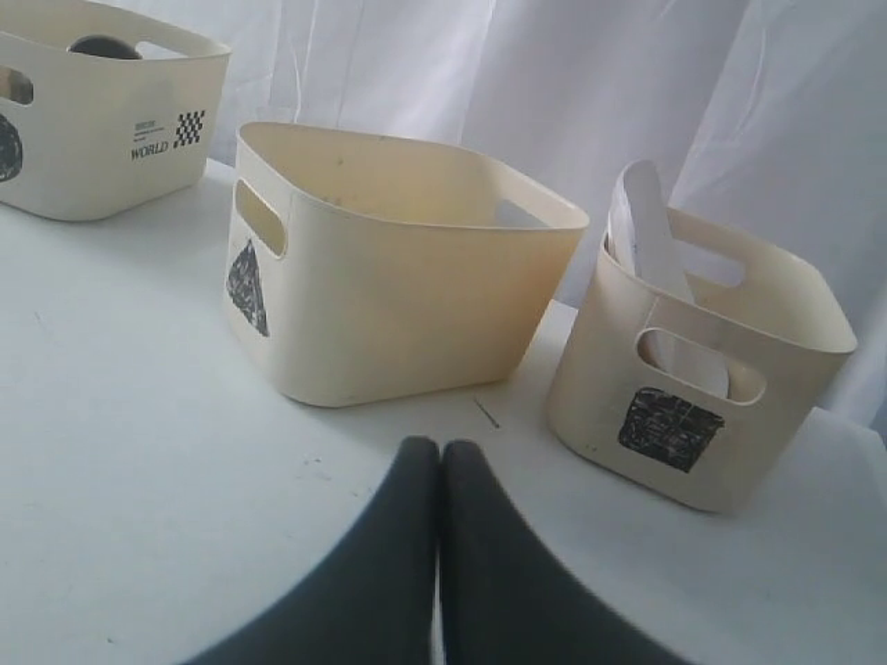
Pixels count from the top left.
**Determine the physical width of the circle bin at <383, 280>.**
0.246 m

